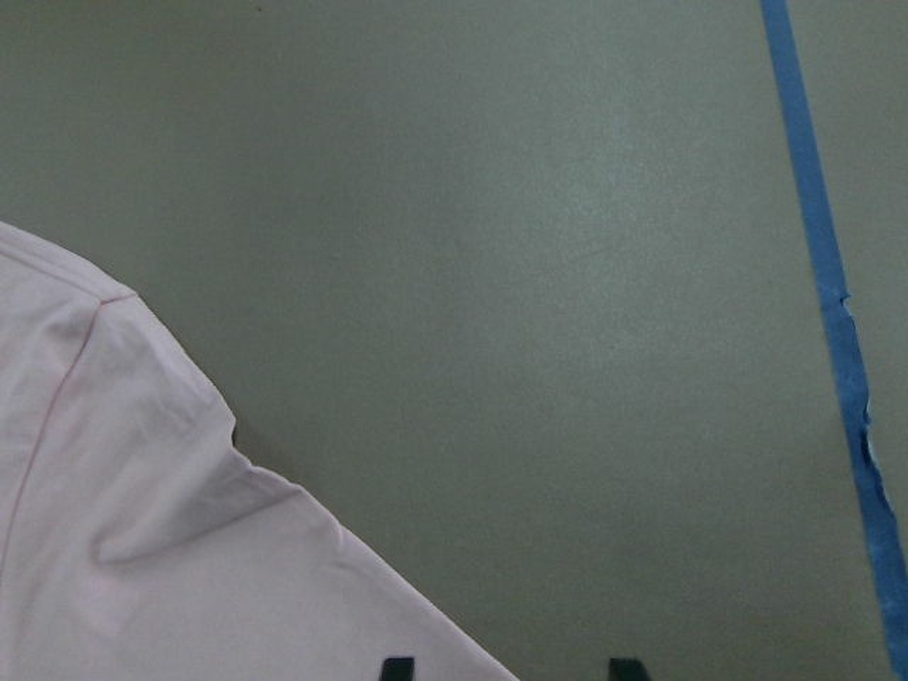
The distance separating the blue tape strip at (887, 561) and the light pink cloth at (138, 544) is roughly 23.4 cm.
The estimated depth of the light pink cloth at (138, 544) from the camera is 21.4 cm.
